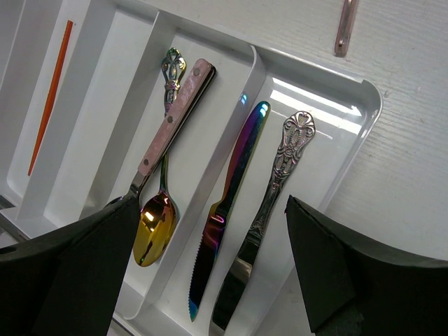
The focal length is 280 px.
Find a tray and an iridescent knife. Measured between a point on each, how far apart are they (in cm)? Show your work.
Tray: at (106, 118), depth ≈ 29.5 cm
Iridescent knife: at (220, 211), depth ≈ 25.2 cm
Offset across the image ≈ 15.5 cm
Depth offset = 29.5 − 25.2 = 4.3 cm
Straight-line distance = √(offset across the image² + depth offset²) = √(15.5² + 4.3²) = 16.1 cm
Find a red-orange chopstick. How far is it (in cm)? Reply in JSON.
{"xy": [58, 69], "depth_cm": 31.7}
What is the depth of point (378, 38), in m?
0.209
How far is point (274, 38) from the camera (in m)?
0.235
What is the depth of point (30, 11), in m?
0.290
